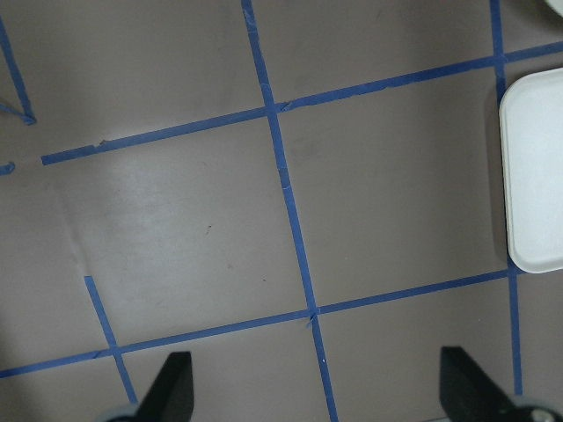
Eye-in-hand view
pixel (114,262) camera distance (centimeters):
47.0
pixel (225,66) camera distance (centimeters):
41.5
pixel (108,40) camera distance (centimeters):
40.6
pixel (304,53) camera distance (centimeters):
41.3
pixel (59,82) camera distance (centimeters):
41.6
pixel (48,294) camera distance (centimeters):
47.9
